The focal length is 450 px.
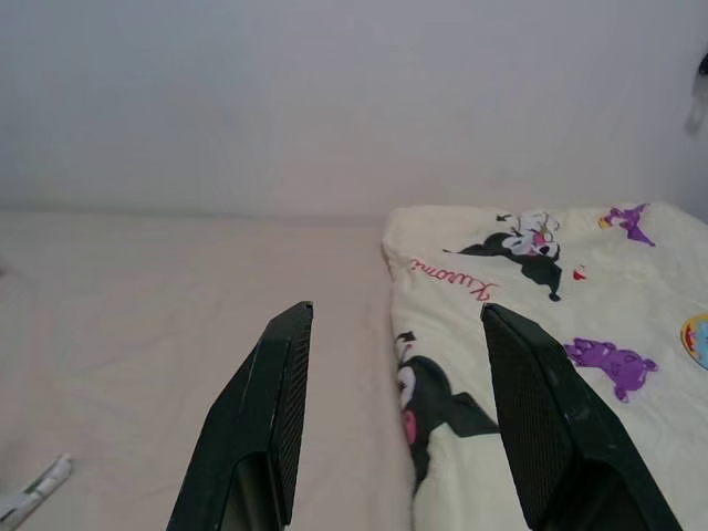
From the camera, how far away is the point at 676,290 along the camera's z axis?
0.71 metres

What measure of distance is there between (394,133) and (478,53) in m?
0.21

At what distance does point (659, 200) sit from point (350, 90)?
0.71 m

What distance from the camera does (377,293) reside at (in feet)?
2.56

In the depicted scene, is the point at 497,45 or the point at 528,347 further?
the point at 497,45

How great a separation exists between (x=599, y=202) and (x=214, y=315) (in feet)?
2.73

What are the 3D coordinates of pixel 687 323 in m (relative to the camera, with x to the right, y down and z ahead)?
(0.482, 0.092, 0.644)

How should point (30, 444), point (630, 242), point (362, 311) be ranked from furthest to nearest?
point (630, 242), point (362, 311), point (30, 444)

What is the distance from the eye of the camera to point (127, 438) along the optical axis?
528 mm

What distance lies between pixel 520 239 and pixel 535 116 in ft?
0.88

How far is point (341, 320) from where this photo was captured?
0.72 metres

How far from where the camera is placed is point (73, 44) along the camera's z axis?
860mm

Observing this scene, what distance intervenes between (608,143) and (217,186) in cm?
83.1

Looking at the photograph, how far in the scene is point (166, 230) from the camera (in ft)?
3.12

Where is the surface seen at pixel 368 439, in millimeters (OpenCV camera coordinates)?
(18, 212, 530)

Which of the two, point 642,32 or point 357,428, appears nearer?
point 357,428

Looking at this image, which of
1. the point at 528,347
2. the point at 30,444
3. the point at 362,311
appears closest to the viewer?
the point at 528,347

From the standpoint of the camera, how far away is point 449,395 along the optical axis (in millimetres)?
529

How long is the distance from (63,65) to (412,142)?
70.6 centimetres

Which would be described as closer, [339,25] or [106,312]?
[106,312]

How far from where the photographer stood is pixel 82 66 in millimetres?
878

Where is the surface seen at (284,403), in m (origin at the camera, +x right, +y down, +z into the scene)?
(-0.012, 0.024, 0.077)

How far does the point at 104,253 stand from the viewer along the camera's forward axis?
86.8 centimetres
